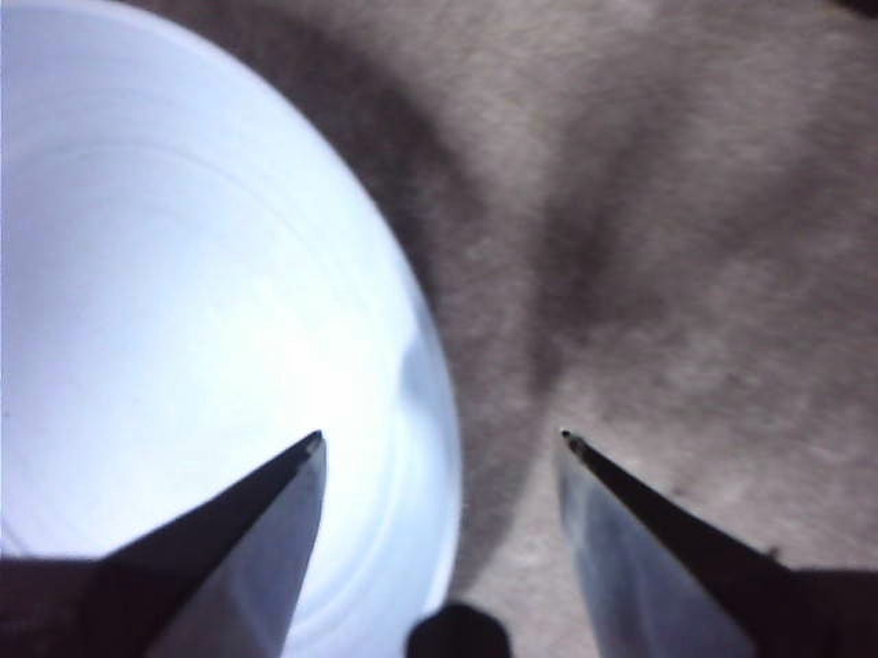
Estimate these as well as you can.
**Question:** Determine if the end effector, advanced 2 cm along its pointing direction, would still be short of the plate at (180, 344).
**Answer:** Yes.

**Question:** For the gripper to line up with the plate at (180, 344), what vertical move in the gripper frame is needed, in cm?
**Answer:** The gripper's vertical error to the plate at (180, 344), expressed in its own frame, is 0.7 cm up.

**Question:** What's the sideways correction so the jaws line up with the plate at (180, 344), in cm?
**Answer:** The lateral shift required before the jaws line up with the plate at (180, 344) is 7.3 cm to the left.

